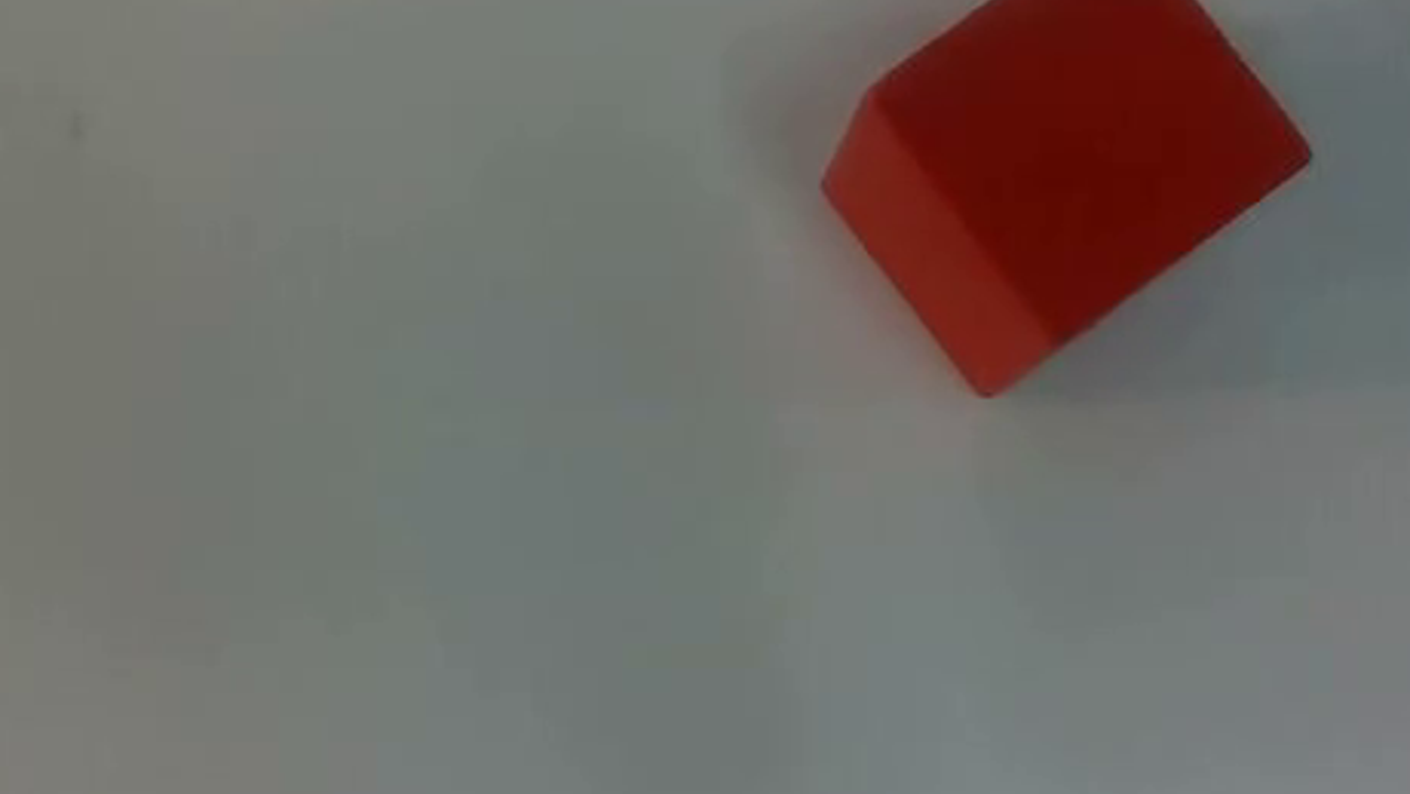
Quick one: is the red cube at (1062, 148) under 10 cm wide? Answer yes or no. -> Yes
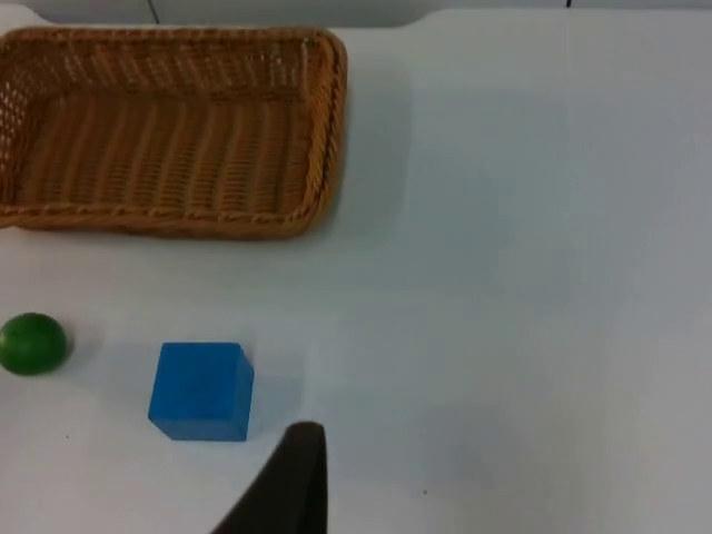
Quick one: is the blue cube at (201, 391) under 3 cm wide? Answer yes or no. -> No
